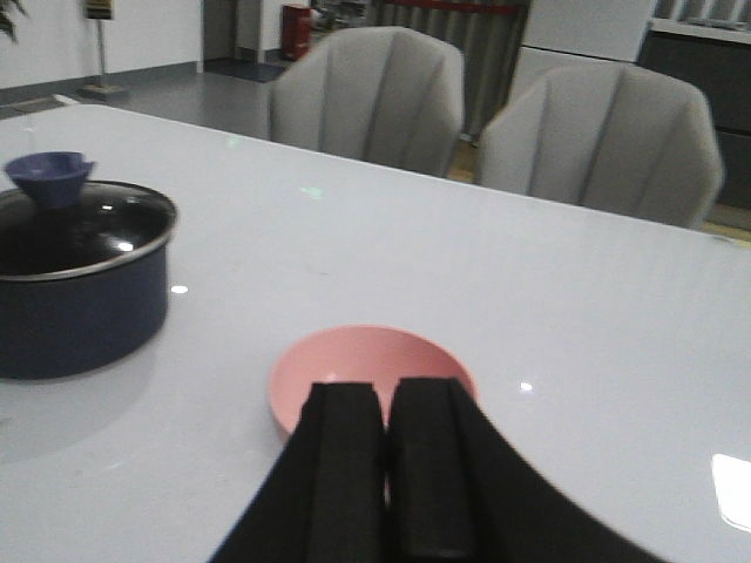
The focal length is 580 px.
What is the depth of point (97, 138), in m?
0.933
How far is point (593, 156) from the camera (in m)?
1.280
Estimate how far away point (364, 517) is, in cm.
7.8
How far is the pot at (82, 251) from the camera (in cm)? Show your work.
True span ≈ 15.3 cm
Edges: (88, 163), (88, 370)
Apparent span = 370 - 163 = 207 px
Distance from the camera = focal length × true span / apparent span = 580 × 15.3 / 207 = 42.9 cm
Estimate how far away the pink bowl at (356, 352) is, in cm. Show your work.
True span ≈ 12.8 cm
Edges: (269, 387), (455, 360)
Apparent span = √((455 - 269)² + (387 - 360)²) = 188 px
Distance from the camera = focal length × true span / apparent span = 580 × 12.8 / 188 = 39.5 cm
